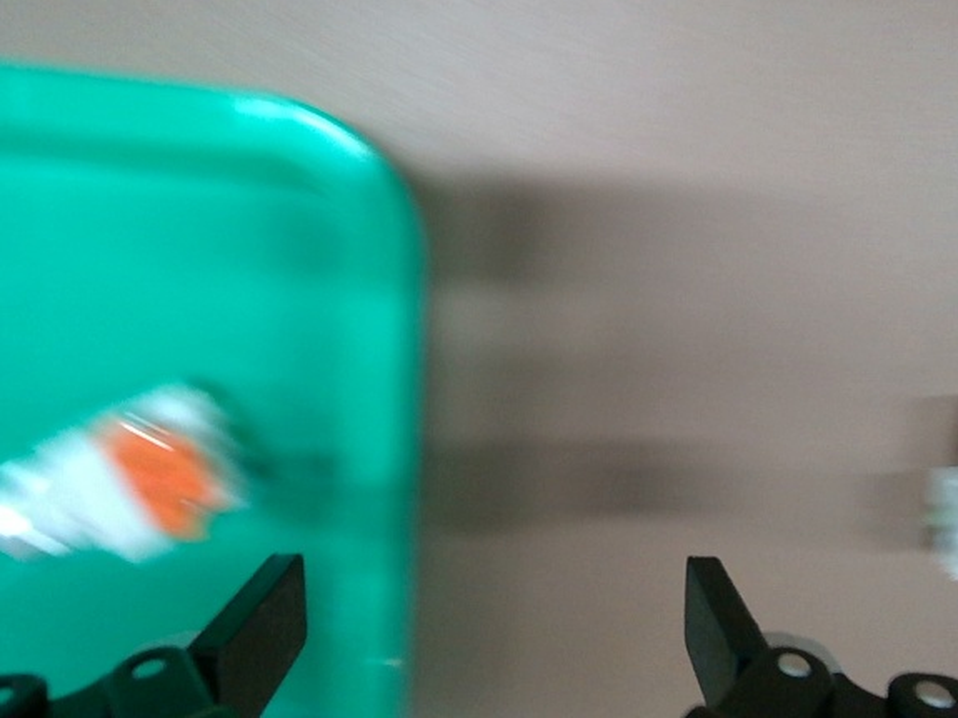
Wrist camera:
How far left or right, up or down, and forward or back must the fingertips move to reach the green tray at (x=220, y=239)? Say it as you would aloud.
Eight centimetres left, nine centimetres up, three centimetres forward.

